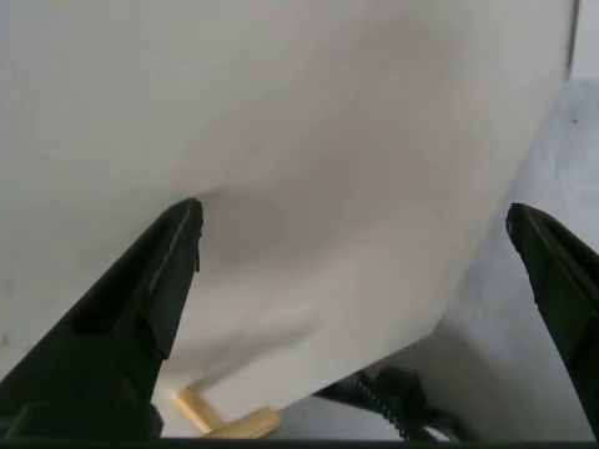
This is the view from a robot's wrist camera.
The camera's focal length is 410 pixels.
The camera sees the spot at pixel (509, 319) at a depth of 62 centimetres.
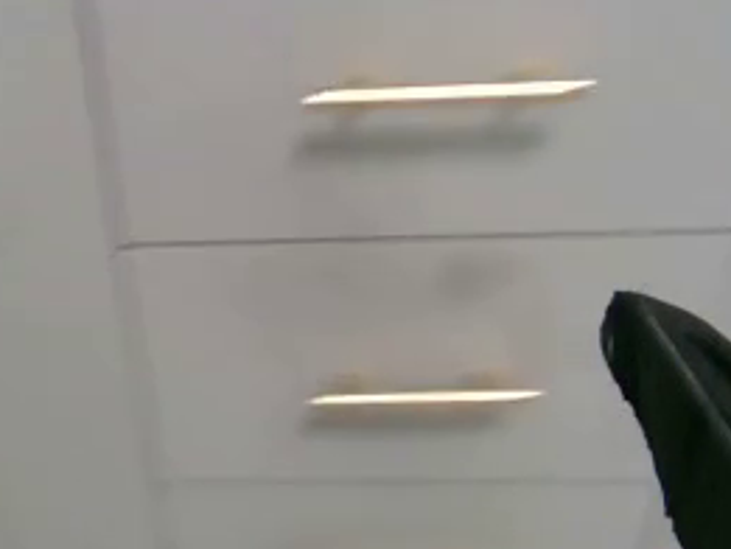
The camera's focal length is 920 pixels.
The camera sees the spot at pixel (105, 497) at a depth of 77 centimetres.
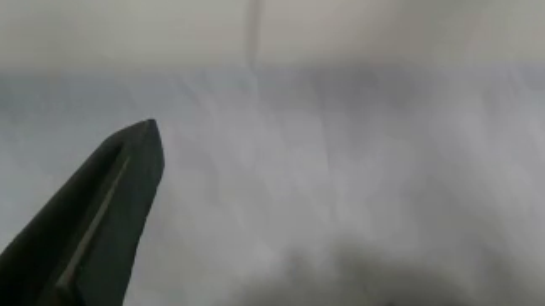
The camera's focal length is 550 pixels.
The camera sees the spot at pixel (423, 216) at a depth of 83 centimetres.
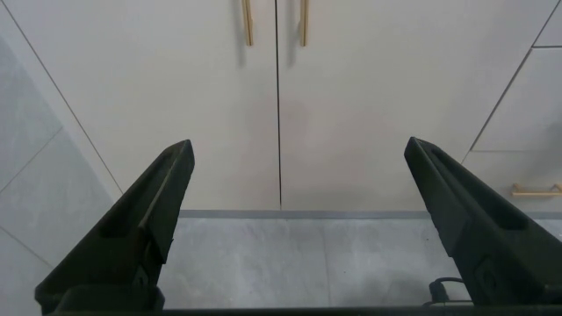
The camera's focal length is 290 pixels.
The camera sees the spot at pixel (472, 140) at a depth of 59 centimetres.
